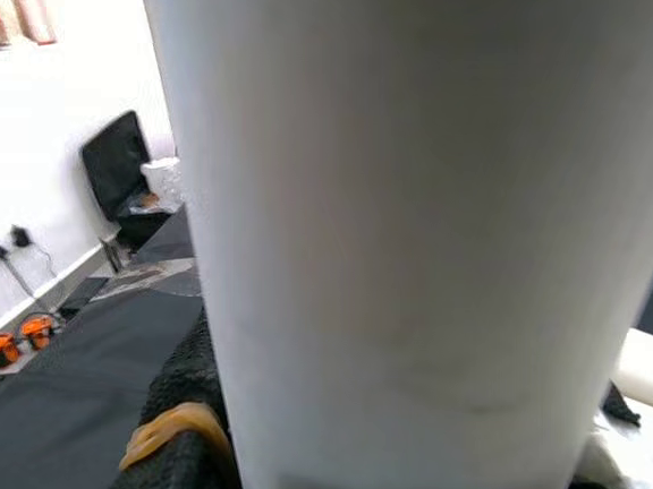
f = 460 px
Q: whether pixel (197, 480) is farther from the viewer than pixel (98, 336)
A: No.
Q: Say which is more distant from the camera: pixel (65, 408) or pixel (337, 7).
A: Pixel (65, 408).
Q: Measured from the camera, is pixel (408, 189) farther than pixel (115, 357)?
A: No.
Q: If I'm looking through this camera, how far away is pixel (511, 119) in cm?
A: 3.9 cm.
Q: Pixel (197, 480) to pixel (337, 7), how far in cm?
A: 5.9 cm.
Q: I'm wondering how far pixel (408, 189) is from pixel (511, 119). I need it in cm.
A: 1.1 cm.
